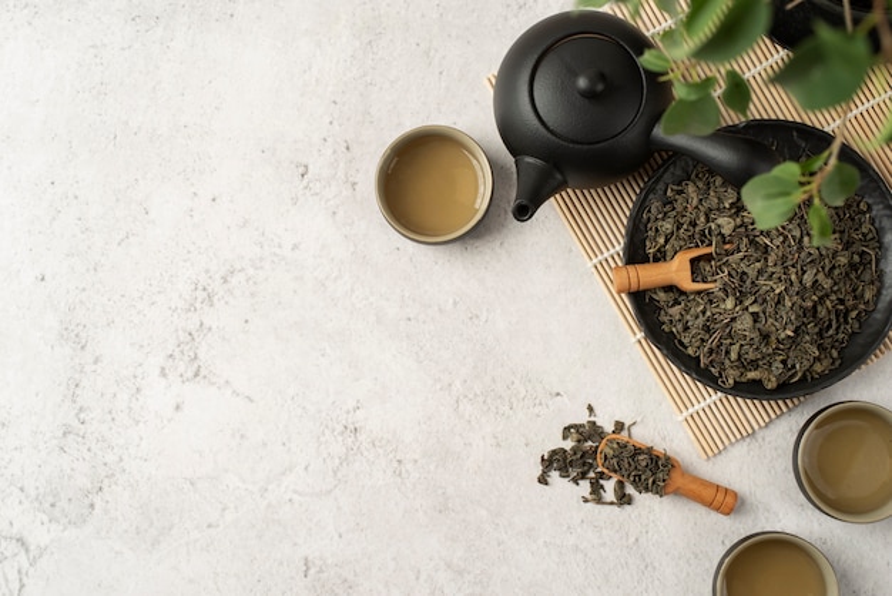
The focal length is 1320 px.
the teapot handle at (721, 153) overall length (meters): 0.071
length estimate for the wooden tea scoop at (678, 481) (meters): 0.089
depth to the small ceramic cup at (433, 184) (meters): 0.820
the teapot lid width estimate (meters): 0.062
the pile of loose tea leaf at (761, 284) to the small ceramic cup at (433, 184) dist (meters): 0.209
